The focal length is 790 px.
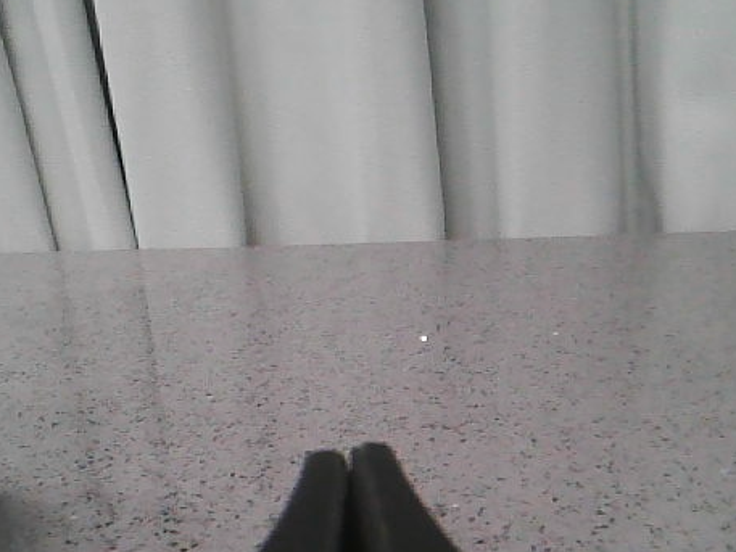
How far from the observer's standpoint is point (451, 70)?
0.622 metres

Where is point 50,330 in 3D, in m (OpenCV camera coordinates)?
(-0.203, 0.035, 0.501)

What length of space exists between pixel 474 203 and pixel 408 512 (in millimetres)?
571

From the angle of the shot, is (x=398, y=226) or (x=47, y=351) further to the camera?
(x=398, y=226)

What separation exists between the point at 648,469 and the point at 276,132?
0.441 meters

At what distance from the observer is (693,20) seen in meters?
0.591

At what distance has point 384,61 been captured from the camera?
0.608m

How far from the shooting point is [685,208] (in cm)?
63.0

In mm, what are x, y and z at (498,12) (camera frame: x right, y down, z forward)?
(97, -197, 598)

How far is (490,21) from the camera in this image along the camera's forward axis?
1.980 feet

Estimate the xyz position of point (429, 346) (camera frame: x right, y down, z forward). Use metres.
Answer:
(0.034, 0.039, 0.437)

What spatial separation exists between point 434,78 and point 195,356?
0.308 metres

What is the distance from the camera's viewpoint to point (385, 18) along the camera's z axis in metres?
0.598

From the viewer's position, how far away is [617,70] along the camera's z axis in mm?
616

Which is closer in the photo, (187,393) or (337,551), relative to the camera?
(337,551)

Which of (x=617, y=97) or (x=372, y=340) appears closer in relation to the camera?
(x=372, y=340)

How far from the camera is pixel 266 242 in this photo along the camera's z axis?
0.680m

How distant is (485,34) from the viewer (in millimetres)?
609

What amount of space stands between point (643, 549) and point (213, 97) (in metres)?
0.493

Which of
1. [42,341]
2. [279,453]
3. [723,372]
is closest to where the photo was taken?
[279,453]

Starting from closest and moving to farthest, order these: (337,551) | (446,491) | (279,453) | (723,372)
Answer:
(337,551) → (446,491) → (279,453) → (723,372)

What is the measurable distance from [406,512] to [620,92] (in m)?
0.589

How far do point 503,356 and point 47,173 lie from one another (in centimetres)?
45.3
